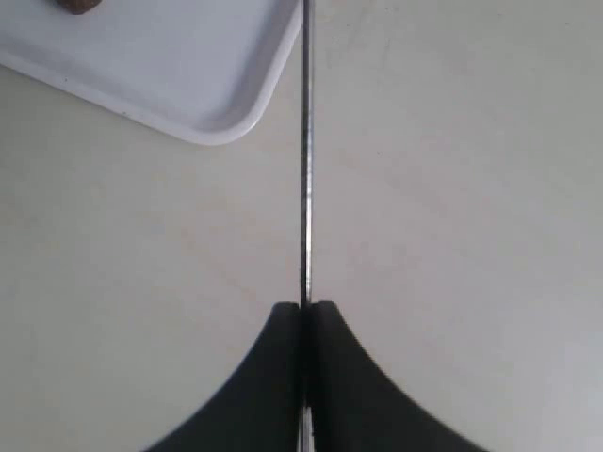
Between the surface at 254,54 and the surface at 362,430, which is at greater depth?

surface at 254,54

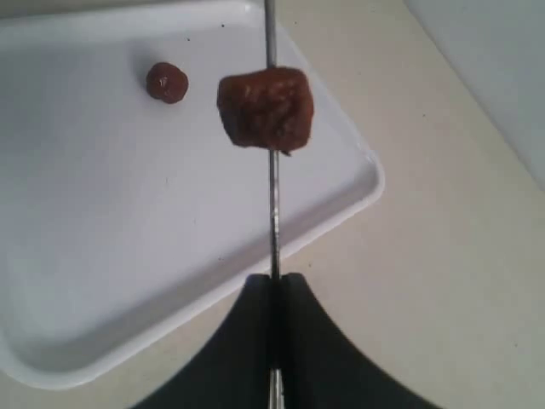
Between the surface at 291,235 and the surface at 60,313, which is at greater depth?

surface at 291,235

